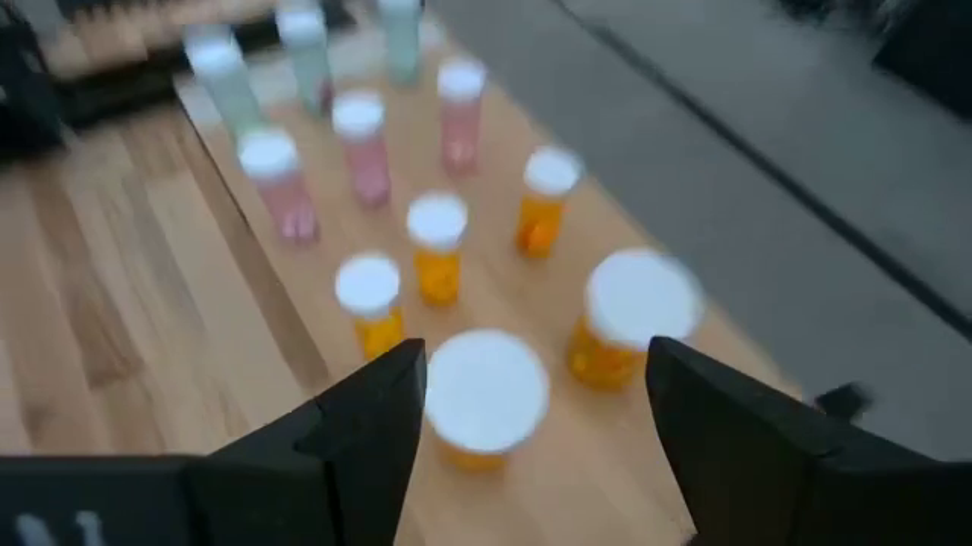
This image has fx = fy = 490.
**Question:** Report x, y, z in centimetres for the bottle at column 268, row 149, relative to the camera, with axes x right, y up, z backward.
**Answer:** (-10.6, 6.0, -23.1)

